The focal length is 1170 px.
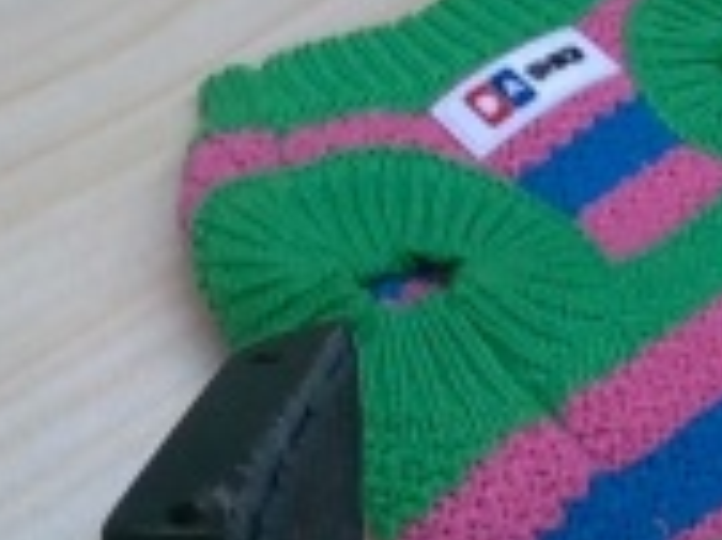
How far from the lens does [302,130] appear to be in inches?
8.25

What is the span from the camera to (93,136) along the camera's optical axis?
8.61 inches

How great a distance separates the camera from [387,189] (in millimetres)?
205

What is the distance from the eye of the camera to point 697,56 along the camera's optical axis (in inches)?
9.12

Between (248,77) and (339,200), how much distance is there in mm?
33

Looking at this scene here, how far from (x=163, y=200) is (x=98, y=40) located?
0.138ft

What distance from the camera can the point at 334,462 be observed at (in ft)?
0.308

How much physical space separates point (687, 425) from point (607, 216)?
4.4 centimetres

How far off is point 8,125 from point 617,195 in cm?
10.9

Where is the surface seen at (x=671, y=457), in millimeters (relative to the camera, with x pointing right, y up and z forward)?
(48, -29, 174)

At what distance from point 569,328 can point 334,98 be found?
0.064 meters

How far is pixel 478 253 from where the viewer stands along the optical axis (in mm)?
196

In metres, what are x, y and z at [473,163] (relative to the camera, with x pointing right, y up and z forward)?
(0.021, 0.019, 0.211)

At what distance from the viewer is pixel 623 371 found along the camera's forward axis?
18.1 centimetres

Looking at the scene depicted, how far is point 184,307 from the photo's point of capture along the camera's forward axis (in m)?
0.197

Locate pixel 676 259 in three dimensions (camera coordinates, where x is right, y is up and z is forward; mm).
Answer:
(56, 2, 200)

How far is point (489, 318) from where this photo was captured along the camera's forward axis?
0.182 meters
